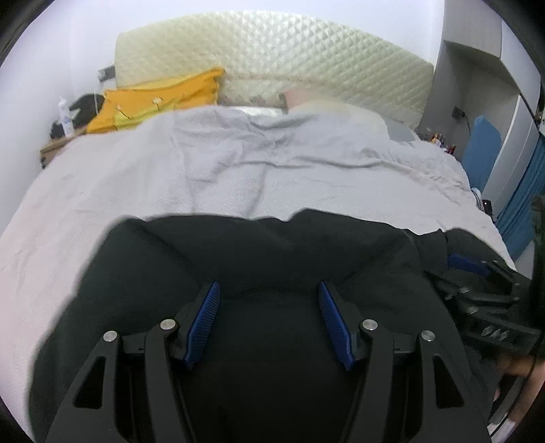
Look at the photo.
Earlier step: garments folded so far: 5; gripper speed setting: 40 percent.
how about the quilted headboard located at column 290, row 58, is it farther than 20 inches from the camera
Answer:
yep
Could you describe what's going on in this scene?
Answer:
This looks like a bedroom, with a bed covered in a pale sheet and a padded headboard behind it. A black fabric item with blue stripes is spread out in the foreground, and a dark gripper at the right edge is close to it. A yellow pillow lies near the headboard on the left.
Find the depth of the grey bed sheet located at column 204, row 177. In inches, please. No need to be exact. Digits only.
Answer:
16
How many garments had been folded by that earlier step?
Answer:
5 garments
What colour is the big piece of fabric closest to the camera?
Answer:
The fabric closest to the camera is black with some blue stripes.
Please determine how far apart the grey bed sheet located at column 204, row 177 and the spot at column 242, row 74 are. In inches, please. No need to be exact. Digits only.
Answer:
27
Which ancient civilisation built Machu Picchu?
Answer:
The Inca civilisation
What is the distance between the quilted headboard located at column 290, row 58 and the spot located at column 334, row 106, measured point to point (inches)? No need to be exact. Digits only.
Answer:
13
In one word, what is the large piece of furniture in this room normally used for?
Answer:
Sleeping
